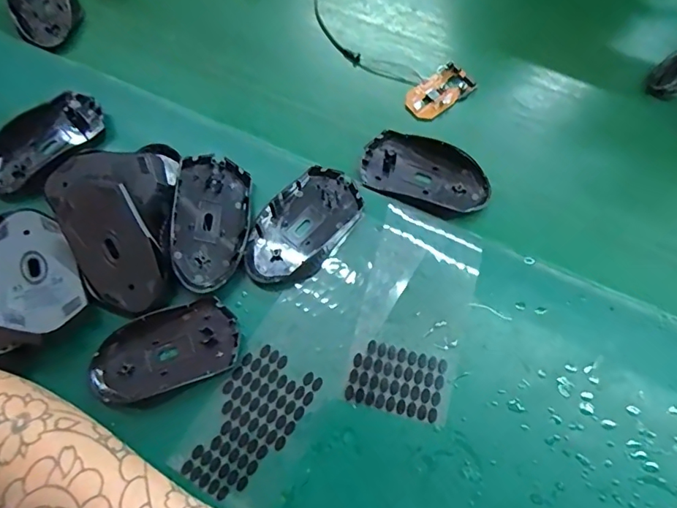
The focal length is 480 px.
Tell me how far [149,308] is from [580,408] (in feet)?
1.117

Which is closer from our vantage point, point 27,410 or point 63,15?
point 27,410

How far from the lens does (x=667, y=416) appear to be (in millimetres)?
355

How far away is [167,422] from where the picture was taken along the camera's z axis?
362mm

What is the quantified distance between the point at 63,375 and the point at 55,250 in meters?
0.099

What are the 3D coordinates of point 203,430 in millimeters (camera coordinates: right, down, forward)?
(-100, 132, 357)

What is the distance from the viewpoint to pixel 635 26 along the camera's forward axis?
59.3 centimetres

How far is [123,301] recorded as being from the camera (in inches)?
14.91

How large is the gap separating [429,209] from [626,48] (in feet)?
1.367

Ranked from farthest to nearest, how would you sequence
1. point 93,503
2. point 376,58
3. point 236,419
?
point 376,58 → point 236,419 → point 93,503

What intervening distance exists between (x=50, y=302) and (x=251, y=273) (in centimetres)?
15.1

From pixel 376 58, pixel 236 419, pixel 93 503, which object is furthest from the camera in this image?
pixel 376 58

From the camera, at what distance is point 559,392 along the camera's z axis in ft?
1.184

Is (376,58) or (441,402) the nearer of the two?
(441,402)

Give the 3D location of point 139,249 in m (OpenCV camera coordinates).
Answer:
(-0.154, -0.003, 0.372)

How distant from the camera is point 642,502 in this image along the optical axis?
1.101 ft

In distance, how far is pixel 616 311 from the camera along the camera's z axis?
378 mm

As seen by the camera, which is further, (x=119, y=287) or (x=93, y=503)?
(x=119, y=287)

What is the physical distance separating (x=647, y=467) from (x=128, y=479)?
1.189ft

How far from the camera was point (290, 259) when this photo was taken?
1.304 feet

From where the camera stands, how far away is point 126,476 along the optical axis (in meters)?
0.313

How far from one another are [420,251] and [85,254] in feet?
0.868

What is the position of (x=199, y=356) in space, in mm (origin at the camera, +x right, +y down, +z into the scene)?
(-109, 80, 377)
